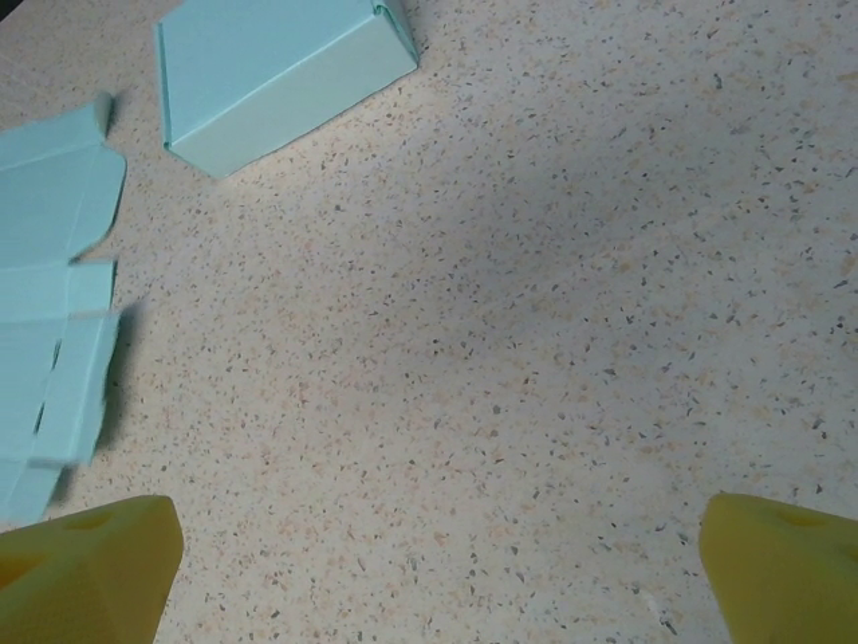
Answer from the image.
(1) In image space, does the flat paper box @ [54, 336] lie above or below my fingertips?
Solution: above
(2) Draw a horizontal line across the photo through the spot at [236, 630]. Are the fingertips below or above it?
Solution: above
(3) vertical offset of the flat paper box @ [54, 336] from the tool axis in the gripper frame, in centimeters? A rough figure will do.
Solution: 10 cm down
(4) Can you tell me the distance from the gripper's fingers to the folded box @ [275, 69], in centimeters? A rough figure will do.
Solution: roughly 27 cm
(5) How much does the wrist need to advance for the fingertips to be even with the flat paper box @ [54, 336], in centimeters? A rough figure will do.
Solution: roughly 27 cm
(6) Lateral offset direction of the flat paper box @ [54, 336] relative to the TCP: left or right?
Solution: left
